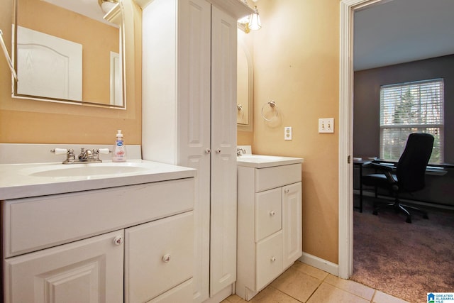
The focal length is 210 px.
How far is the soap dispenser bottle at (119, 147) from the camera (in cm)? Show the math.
Opposite edges: (119, 129), (119, 161)
Physical size ≈ 17.3 cm
Size in the image = 161 − 129 = 32 px
Distance from the camera = focal length × physical size ÷ size in the image = 210 × 17.3 ÷ 32 = 113.5 cm
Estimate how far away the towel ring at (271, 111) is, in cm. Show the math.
Opposite edges: (270, 100), (270, 121)
Physical size ≈ 19.6 cm
Size in the image = 121 − 100 = 21 px
Distance from the camera = focal length × physical size ÷ size in the image = 210 × 19.6 ÷ 21 = 196.0 cm
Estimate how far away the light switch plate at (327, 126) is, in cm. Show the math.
Opposite edges: (318, 125), (334, 125)
Physical size ≈ 12.3 cm
Size in the image = 334 − 318 = 16 px
Distance from the camera = focal length × physical size ÷ size in the image = 210 × 12.3 ÷ 16 = 161.4 cm
